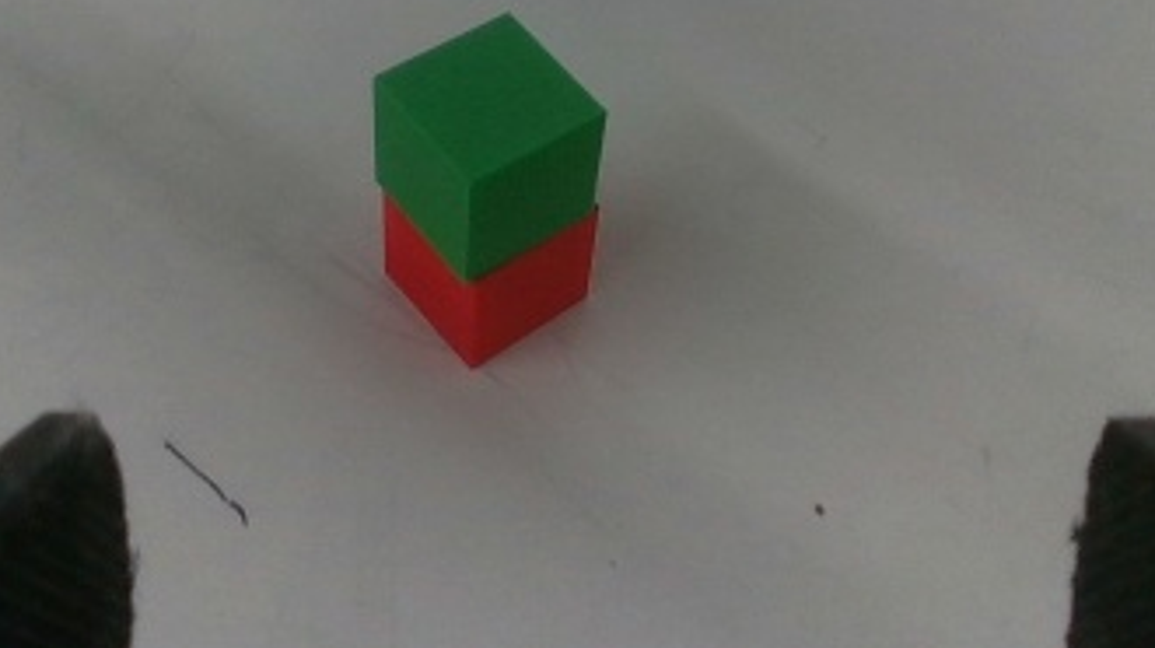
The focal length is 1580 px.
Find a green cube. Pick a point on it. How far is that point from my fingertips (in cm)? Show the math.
Where the fingertips would meet: at (599, 533), depth ≈ 11.9 cm
Green cube: at (491, 120), depth ≈ 45.7 cm
Ahead = object depth - fingertip depth = 45.7 - 11.9 = 33.8 cm
Right of the fingertips ≈ -1.0 cm
Down from the fingertips ≈ -2.8 cm
Straight-line distance = √(ahead² + right² + down²) = √(33.8² + (-1.0)² + (-2.8)²) = 33.9 cm
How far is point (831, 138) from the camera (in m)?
0.599
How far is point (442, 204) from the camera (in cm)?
46.6
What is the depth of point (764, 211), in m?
0.572
